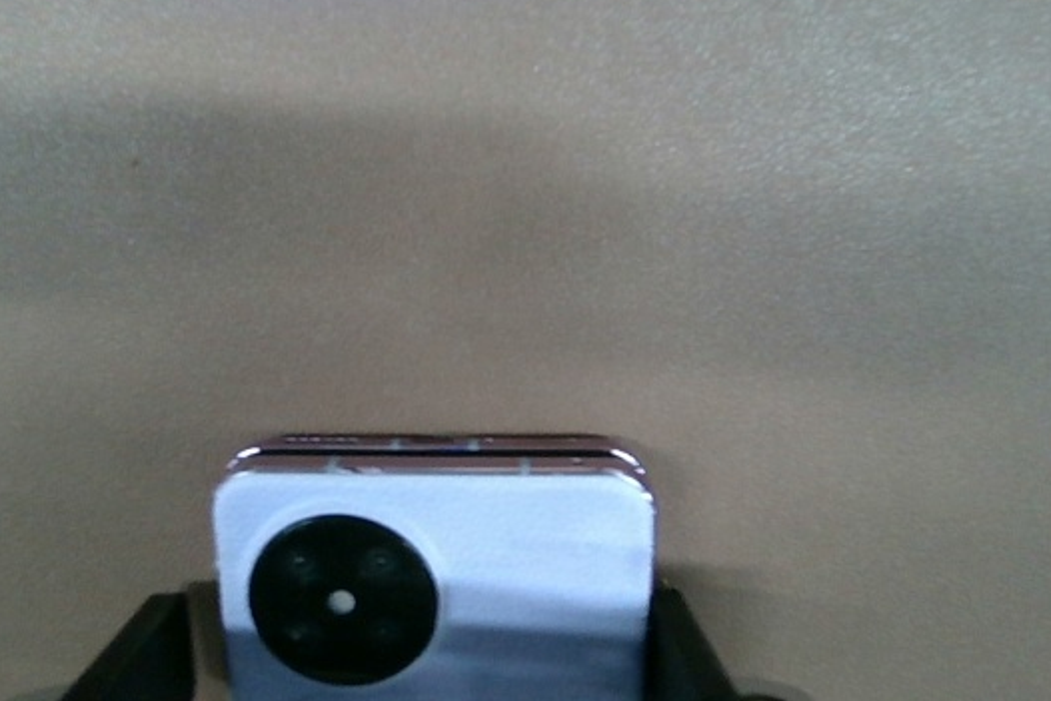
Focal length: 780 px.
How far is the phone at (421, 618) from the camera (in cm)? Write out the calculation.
True size ≈ 7.0 cm
Opposite edges: (222, 618), (646, 618)
Apparent size = 646 - 222 = 424 px
Depth = focal length * true size / apparent size = 780 * 7.0 / 424 = 12.9 cm
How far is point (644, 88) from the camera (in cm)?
12.2
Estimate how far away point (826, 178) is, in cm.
12.4
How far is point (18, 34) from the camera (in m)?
0.12
